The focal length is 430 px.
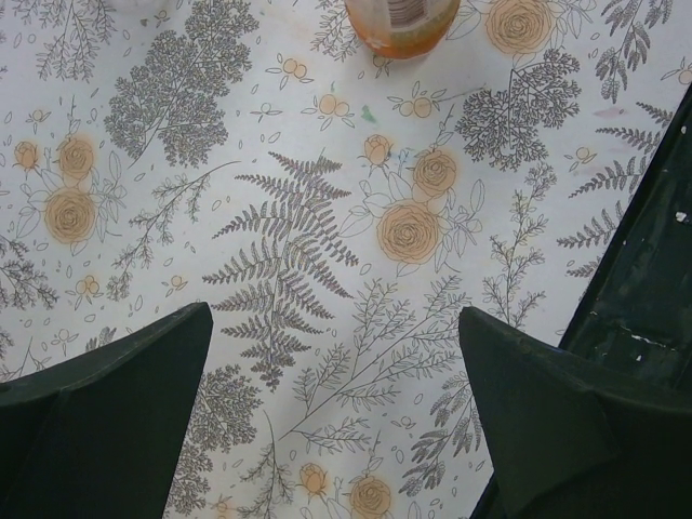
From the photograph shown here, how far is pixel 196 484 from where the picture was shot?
289mm

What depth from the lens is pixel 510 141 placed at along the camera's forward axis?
10.35 inches

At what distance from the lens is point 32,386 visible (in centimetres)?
7.4

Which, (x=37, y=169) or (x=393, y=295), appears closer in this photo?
(x=393, y=295)

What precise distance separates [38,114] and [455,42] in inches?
11.56

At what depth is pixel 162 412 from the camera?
111 mm

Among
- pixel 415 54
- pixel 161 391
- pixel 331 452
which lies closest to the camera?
pixel 161 391

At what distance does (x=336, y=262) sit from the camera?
0.907 feet

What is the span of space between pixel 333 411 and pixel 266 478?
0.066m

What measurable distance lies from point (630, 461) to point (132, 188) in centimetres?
30.7

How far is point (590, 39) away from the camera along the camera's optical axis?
257 mm

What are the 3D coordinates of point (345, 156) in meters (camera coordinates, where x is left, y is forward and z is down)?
(-0.005, 0.275, -0.069)

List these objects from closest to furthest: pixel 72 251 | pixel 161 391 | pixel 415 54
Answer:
1. pixel 161 391
2. pixel 415 54
3. pixel 72 251

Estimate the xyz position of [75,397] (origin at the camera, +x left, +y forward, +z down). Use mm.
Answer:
(47, 75, 24)

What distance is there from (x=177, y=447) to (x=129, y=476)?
0.087 feet

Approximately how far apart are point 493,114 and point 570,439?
0.229m

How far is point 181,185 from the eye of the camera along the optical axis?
289 millimetres

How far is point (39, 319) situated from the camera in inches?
11.90

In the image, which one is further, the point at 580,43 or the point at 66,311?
the point at 66,311

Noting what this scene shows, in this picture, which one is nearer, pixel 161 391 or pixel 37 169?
pixel 161 391

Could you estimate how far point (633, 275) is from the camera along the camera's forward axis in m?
0.258

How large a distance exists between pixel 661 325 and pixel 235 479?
0.951ft

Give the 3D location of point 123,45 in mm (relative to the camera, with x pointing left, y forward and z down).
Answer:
(149, 293, -152)
